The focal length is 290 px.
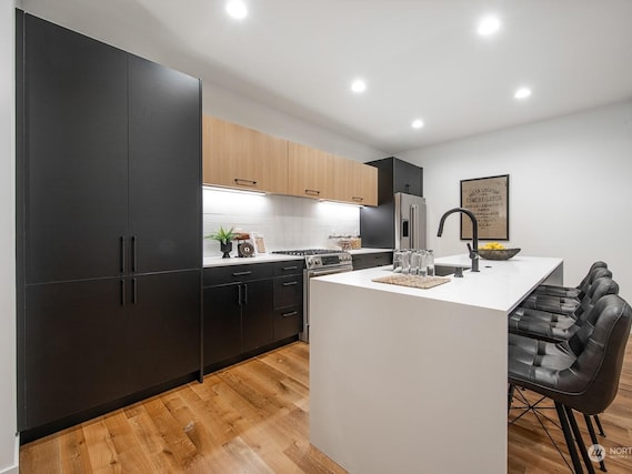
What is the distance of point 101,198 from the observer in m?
1.73

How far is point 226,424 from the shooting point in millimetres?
1715

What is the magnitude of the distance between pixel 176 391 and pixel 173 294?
72 cm

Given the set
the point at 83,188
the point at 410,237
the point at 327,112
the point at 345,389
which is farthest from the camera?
the point at 410,237

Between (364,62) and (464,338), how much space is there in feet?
7.84

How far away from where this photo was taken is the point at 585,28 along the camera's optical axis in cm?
201

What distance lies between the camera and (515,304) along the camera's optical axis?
99 cm

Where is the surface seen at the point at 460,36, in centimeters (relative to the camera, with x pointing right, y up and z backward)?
(107, 149, -211)

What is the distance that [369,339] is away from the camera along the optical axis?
4.10 feet

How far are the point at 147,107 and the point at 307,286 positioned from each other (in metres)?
2.04

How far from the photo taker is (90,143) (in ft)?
5.55

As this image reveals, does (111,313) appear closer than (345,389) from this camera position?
No

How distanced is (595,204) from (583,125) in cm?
97

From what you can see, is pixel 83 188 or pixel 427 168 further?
pixel 427 168

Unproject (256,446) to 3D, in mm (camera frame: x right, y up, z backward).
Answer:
(-319, -1123, -1535)

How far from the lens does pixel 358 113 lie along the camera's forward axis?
358cm

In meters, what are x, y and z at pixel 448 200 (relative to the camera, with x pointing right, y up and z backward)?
(2.15, 0.60, -4.63)

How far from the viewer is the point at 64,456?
58.3 inches

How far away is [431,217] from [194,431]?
441 cm

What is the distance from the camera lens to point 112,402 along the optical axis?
6.11ft

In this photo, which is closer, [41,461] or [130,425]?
[41,461]

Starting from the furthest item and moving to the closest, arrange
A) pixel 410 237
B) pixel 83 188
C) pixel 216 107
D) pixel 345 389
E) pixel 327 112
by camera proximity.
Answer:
pixel 410 237 > pixel 327 112 > pixel 216 107 > pixel 83 188 > pixel 345 389

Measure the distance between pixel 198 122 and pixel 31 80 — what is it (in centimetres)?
88
